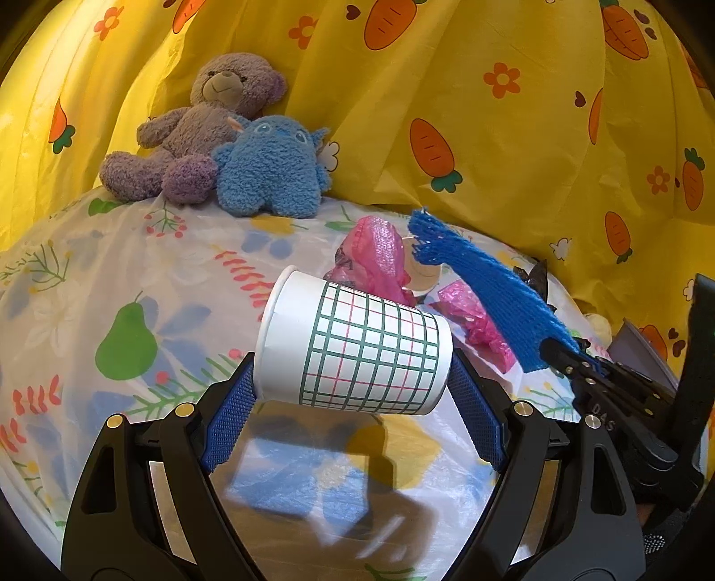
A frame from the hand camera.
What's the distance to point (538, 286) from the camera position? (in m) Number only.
0.293
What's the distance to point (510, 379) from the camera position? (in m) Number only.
0.237
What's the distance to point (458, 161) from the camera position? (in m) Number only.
0.491
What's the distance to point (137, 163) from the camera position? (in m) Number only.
0.301
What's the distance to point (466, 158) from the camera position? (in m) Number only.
0.480
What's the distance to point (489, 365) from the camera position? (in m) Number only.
0.249
